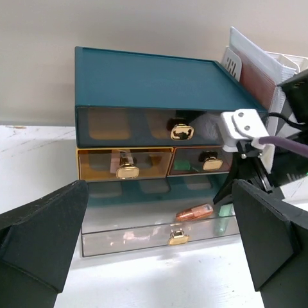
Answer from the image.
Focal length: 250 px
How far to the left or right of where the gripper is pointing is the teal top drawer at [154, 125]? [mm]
Left by 15mm.
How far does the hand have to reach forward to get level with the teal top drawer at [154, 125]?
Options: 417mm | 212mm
212mm
